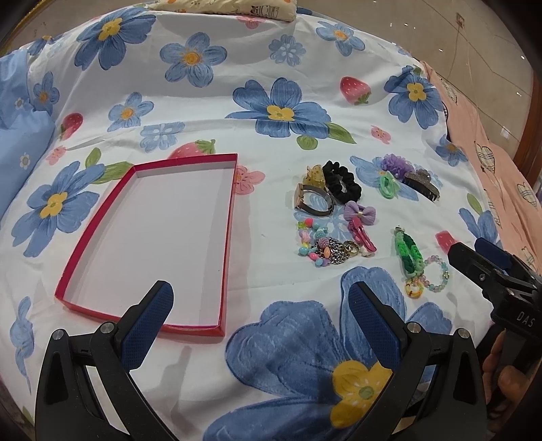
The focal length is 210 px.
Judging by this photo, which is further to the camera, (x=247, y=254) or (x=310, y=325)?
(x=247, y=254)

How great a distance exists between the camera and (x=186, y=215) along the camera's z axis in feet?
0.91

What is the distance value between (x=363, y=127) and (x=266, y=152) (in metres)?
0.35

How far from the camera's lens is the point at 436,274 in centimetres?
21.3

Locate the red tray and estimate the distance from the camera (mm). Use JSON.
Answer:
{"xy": [146, 244], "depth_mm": 241}

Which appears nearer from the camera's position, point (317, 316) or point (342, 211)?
point (317, 316)

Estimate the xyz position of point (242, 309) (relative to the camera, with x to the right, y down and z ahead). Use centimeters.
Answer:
(-1.8, 8.1, 18.6)

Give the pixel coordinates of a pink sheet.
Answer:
(491, 163)

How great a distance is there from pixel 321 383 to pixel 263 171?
0.31 meters

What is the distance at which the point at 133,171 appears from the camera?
13.56 inches

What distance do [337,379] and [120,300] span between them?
231 mm

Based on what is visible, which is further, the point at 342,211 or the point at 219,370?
the point at 342,211

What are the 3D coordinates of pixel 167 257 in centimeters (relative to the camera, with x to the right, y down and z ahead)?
(-11.1, 4.1, 22.8)

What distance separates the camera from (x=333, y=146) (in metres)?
0.44

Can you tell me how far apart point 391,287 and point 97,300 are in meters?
0.34

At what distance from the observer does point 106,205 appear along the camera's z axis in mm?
268

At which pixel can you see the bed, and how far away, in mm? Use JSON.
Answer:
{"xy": [210, 102], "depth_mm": 488}

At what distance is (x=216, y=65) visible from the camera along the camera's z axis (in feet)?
1.45

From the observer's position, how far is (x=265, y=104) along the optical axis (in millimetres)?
513

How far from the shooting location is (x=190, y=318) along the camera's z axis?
17.6 centimetres
